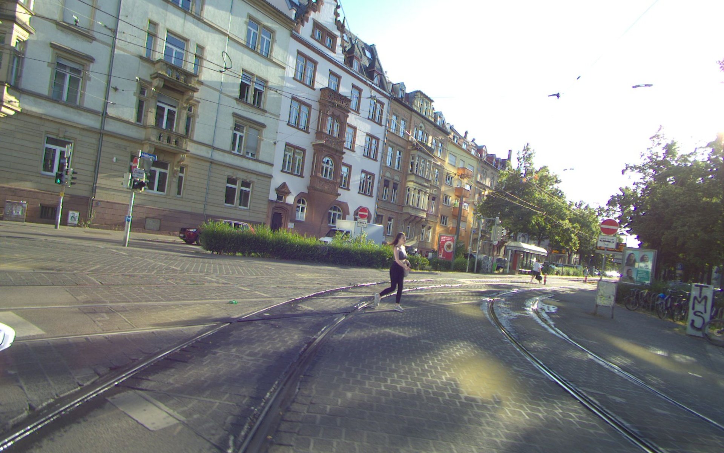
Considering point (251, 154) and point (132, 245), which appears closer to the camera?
point (132, 245)

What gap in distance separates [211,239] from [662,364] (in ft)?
54.3

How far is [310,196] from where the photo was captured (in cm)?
3377

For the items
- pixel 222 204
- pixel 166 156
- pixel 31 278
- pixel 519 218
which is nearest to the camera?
pixel 31 278

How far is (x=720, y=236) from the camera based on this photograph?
2141 centimetres

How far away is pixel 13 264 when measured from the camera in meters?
7.90

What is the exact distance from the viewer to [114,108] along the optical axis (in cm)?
2170

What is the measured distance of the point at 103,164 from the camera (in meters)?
21.6

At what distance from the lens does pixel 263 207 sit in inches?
1192

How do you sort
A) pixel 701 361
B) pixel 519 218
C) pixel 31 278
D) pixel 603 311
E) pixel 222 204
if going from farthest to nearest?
1. pixel 519 218
2. pixel 222 204
3. pixel 603 311
4. pixel 701 361
5. pixel 31 278

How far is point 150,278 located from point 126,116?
59.8 feet

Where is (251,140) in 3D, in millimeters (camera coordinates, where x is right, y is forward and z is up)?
(-8794, 29081, 7195)

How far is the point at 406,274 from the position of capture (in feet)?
29.0

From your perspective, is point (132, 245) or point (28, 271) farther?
point (132, 245)

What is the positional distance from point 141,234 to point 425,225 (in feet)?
114

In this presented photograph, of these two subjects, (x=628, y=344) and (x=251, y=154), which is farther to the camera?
(x=251, y=154)

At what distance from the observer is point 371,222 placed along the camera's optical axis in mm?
41150

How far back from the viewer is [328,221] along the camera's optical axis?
36032 millimetres

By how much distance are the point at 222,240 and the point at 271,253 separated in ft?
7.59

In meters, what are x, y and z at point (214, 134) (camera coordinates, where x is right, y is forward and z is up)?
(-10.60, 26.50, 6.99)

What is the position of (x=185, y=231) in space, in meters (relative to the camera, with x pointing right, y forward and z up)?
(-10.25, 21.43, 0.28)

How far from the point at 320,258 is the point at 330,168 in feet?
56.8

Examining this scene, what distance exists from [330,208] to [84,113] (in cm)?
2000
